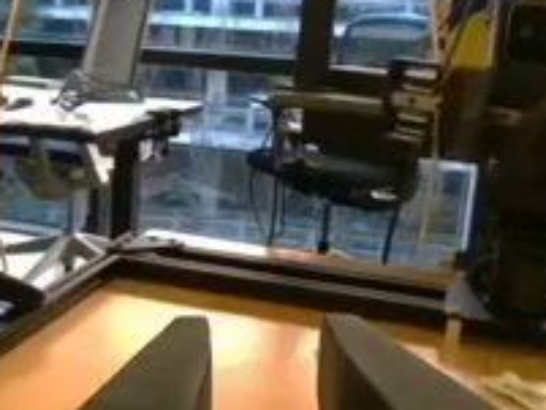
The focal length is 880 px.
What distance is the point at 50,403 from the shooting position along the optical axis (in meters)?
0.572

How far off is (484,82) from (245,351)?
0.270 m

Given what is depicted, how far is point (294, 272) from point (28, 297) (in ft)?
0.907

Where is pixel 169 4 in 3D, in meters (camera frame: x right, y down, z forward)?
(-0.418, -0.796, 3.460)

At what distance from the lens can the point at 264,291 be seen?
0.822m

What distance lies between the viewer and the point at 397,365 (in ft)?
0.291

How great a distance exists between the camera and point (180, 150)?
3.549 metres

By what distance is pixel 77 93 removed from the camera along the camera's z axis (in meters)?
2.545

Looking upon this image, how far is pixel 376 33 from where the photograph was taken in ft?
10.212

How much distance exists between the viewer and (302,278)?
856mm

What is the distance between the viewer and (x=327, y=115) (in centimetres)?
102.9

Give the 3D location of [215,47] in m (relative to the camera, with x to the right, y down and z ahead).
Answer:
(-0.234, -0.618, 3.455)

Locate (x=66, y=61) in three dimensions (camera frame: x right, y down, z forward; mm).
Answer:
(-860, -596, 3564)

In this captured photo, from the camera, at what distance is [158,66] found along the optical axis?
11.507 feet
